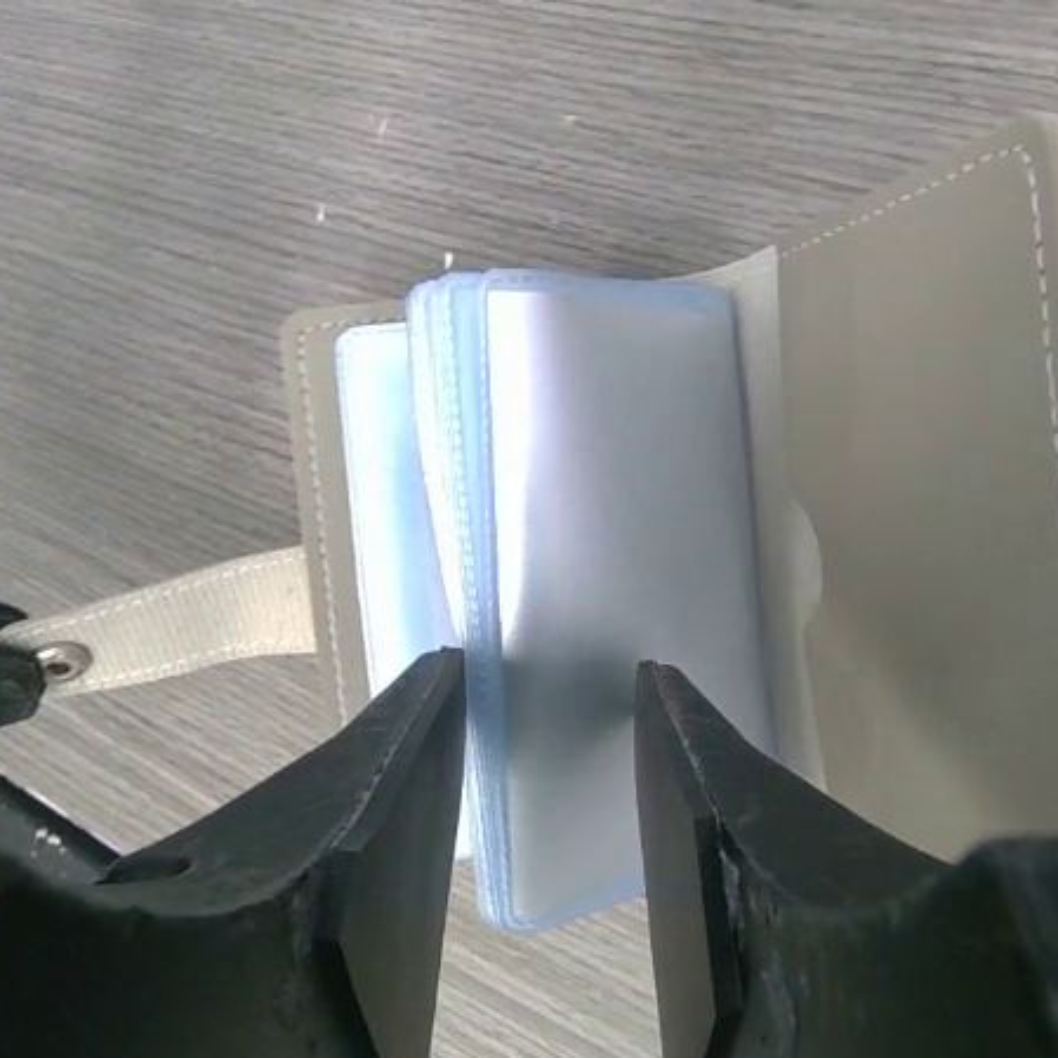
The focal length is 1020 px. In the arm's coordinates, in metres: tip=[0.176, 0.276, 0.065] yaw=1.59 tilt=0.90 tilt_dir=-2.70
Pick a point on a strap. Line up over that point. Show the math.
Strap: at (192, 625)
Where the gripper would land: (540, 684)
Offset right in the picture ≈ -0.075 m
Offset up in the picture ≈ 0.003 m
Picture right, in the arm's axes = (cos(yaw), sin(yaw)) = (cos(1.59), sin(1.59)) = (-0.019, 1.000)
Picture up, in the arm's axes = (-sin(yaw), cos(yaw)) = (-1.000, -0.019)
Move = offset right × picture right + offset up × picture up = -0.075 × (-0.019, 1.000) + 0.003 × (-1.000, -0.019) = (-0.002, -0.075) m
Target = tip + move = (0.176, 0.276) + (-0.002, -0.075) = (0.174, 0.201) m
Length of the move = √((-0.002)² + (-0.075)²) = 0.075 m
Lined up before moving (within 0.02 m)? 0.075 ≥ 0.02, so no
